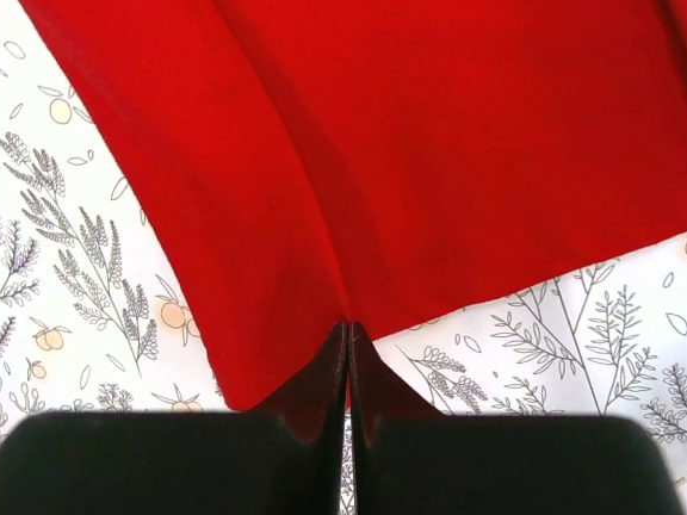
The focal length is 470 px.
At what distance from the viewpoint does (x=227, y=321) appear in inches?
7.38

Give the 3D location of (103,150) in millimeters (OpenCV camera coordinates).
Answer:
(-93, -41, 182)

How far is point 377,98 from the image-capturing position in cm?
16.1

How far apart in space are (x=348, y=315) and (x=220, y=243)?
56 mm

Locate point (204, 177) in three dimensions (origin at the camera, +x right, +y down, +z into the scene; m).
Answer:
(-0.050, -0.029, 0.171)

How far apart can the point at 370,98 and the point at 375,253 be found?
5.5 cm

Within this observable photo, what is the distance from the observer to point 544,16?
148 mm

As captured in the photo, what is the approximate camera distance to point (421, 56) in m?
0.156

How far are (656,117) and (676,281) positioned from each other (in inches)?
2.36

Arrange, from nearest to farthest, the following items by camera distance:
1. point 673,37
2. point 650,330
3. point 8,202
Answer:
point 673,37
point 650,330
point 8,202

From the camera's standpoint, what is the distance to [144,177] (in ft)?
0.581

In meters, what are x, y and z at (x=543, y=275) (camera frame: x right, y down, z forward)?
(0.073, 0.007, 0.170)

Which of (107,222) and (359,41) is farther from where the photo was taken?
(107,222)

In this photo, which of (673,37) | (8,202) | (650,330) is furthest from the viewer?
(8,202)

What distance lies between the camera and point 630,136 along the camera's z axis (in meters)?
0.154

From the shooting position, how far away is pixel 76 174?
0.186 m

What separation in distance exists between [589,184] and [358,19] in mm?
96

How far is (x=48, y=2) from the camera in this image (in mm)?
163

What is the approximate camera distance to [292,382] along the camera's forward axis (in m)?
0.095

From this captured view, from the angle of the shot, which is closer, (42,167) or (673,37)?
(673,37)

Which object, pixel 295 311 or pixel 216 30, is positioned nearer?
pixel 216 30

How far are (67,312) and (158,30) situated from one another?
0.125m

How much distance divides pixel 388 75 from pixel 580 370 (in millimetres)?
133
